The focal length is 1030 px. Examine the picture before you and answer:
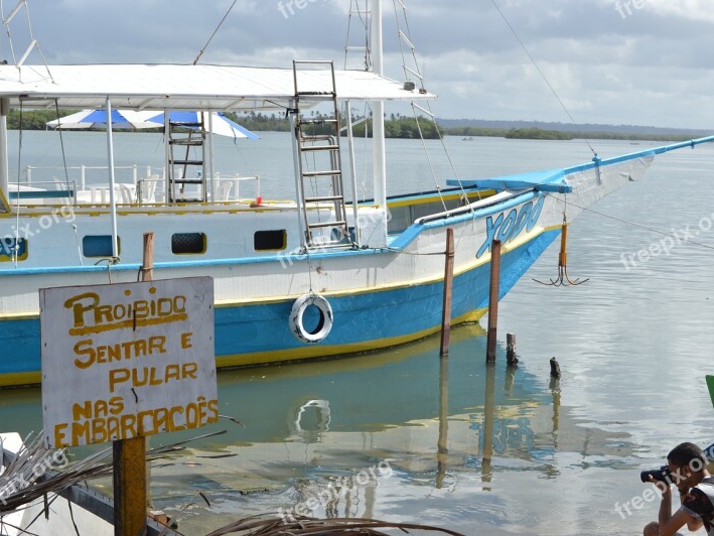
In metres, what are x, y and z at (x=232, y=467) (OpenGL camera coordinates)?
(-1.34, -2.14, -10.98)

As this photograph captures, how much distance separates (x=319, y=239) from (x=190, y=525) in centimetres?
648

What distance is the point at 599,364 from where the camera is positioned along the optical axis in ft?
54.5

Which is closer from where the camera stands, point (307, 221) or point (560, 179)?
point (307, 221)

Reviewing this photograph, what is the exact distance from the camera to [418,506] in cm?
982

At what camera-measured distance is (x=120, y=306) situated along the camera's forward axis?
421cm

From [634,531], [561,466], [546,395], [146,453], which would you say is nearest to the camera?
[146,453]

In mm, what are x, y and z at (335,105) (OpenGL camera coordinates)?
(-294, 2263, -14266)

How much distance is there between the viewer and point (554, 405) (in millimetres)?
14051

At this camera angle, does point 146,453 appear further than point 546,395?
No

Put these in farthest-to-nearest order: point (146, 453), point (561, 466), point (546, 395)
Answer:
1. point (546, 395)
2. point (561, 466)
3. point (146, 453)

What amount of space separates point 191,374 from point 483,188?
50.4ft

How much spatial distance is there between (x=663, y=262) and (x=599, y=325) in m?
10.6

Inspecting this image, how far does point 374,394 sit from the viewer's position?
46.9 feet

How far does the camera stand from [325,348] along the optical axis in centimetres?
1521

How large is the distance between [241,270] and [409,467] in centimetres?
417

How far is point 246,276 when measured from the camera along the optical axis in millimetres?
14034

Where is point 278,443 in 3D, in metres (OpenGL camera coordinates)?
(-0.93, -2.08, -12.13)

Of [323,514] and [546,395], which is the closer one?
[323,514]

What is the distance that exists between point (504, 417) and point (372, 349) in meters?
3.02

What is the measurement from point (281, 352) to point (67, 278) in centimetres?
337

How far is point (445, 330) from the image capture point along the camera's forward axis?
50.6 feet

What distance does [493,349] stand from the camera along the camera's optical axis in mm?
15833
